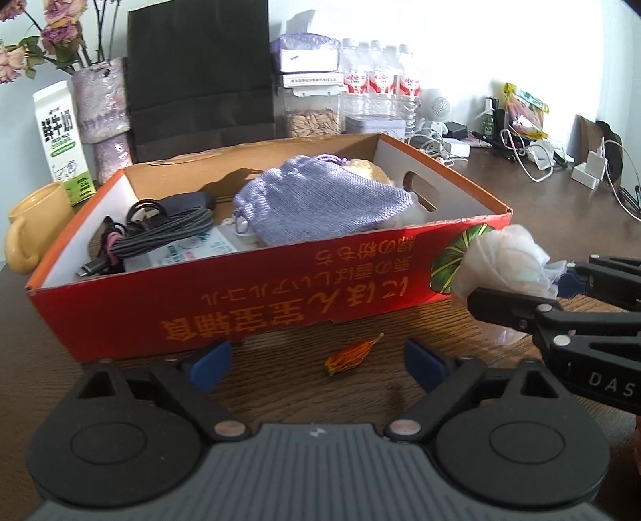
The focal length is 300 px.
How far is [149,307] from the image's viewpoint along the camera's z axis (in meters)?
0.144

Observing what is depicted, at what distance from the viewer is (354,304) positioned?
188 mm

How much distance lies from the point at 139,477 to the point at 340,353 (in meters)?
0.140

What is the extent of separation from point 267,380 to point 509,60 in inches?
36.95

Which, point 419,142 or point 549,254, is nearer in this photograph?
point 549,254

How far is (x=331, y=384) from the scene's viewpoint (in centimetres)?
16.2

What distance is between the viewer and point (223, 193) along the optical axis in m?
0.348

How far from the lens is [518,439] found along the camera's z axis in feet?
0.150

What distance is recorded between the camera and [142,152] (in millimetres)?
446

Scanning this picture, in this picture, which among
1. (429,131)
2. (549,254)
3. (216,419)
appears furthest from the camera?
(429,131)

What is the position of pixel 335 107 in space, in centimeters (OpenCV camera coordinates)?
(2.9, -28.5, 47.9)

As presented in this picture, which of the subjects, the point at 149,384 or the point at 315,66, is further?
the point at 315,66

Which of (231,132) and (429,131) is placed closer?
(231,132)

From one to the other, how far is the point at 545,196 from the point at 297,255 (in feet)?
1.634

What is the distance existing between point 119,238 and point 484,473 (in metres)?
0.251

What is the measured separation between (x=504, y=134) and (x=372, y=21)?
43.2 cm

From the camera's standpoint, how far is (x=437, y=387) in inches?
3.13

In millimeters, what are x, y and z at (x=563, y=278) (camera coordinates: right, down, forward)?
(144, 6, 132)

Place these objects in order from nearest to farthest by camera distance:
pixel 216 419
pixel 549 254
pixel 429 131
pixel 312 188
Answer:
pixel 216 419 → pixel 312 188 → pixel 549 254 → pixel 429 131

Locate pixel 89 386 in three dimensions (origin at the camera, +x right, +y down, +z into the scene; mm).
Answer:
(-69, 36, 65)

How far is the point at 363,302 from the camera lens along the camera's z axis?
0.189 metres

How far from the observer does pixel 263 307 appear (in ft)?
0.547

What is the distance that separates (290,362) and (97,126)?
52.5 cm
